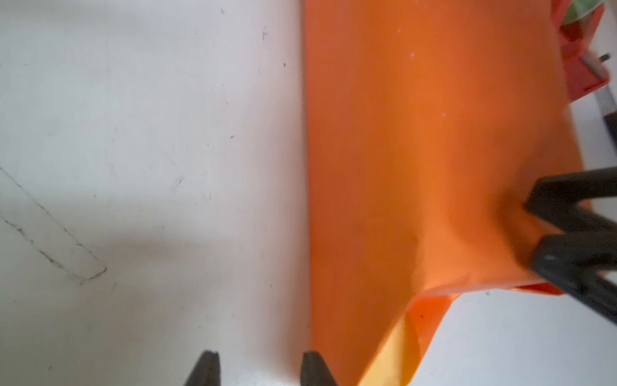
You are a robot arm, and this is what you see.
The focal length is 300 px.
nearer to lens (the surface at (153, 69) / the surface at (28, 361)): The surface at (28, 361).
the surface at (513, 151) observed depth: 14.9 centimeters.
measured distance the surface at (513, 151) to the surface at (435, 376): 13.9 centimeters.
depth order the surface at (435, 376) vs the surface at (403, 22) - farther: The surface at (435, 376).
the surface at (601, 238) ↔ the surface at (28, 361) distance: 20.8 centimeters.
